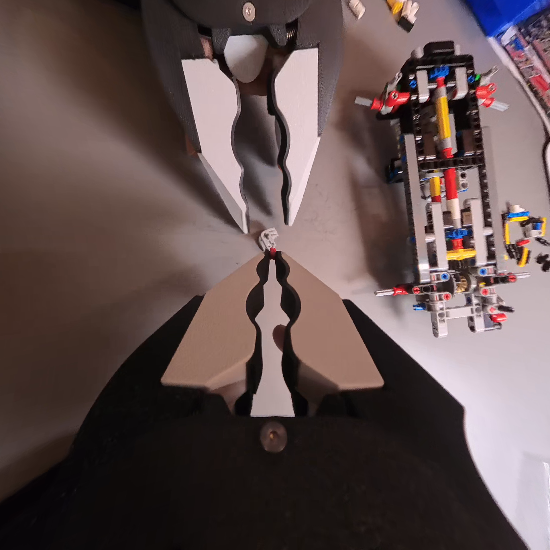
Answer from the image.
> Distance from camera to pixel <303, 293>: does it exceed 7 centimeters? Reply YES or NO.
YES.
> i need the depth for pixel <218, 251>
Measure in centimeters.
18
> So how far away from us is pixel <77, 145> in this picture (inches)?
7
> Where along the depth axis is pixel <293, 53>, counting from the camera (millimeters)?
118
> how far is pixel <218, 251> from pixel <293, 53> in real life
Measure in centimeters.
13
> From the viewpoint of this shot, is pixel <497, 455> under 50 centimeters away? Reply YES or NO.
YES.
